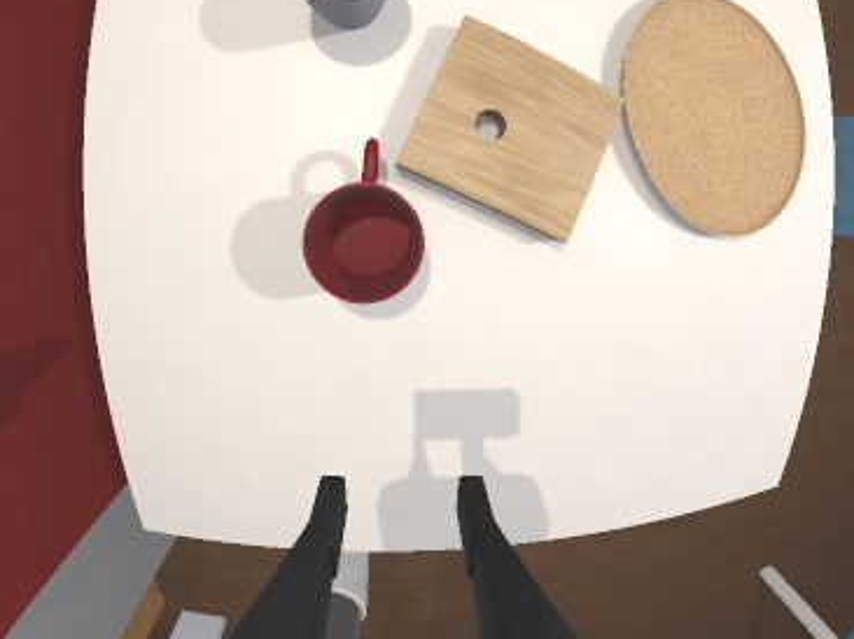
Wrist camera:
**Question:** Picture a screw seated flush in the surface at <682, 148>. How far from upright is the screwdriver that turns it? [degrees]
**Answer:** 0

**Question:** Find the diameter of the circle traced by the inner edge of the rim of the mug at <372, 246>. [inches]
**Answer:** 3.3

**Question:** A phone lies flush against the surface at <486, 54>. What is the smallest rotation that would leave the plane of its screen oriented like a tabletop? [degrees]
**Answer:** 0

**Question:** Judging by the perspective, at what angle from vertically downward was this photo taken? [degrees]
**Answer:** 15

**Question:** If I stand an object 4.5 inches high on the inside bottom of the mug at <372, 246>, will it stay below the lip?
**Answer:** no

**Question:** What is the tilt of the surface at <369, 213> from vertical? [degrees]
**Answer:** 90

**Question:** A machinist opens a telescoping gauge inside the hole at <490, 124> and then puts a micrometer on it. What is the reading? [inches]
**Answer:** 1.1

